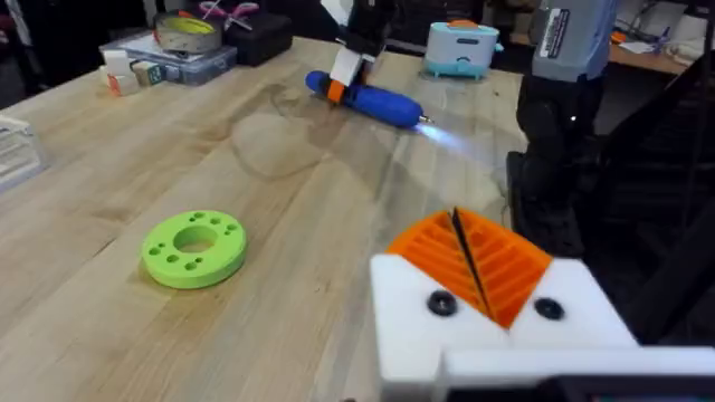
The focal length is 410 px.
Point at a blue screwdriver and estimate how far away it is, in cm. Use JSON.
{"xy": [385, 105], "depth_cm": 62.5}
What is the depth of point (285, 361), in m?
0.302
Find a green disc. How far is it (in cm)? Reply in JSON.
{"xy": [194, 243], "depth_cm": 38.5}
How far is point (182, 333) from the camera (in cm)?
31.3
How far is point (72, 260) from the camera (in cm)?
36.1
